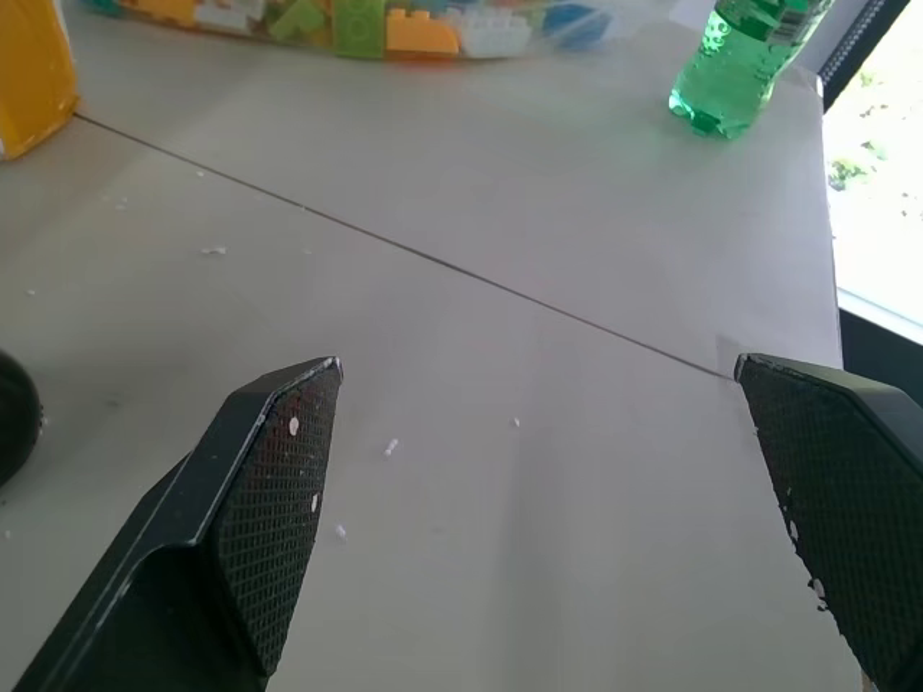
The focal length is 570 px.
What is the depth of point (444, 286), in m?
0.283
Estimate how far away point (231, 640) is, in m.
0.064
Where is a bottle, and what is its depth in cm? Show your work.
Pixel: (752, 39)
Edges: (705, 27), (777, 74)
Span in the image = sqrt((777 - 705)^2 + (74 - 27)^2) = 86 px
Physical span ≈ 5.9 cm
Depth = focal length * physical span / span in the image = 570 * 5.9 / 86 = 39.1 cm
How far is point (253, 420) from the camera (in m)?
0.071
